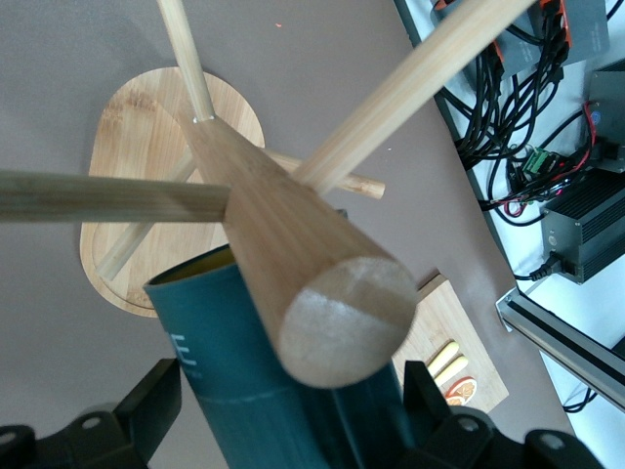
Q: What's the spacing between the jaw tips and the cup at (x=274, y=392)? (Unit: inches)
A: 2.6 inches
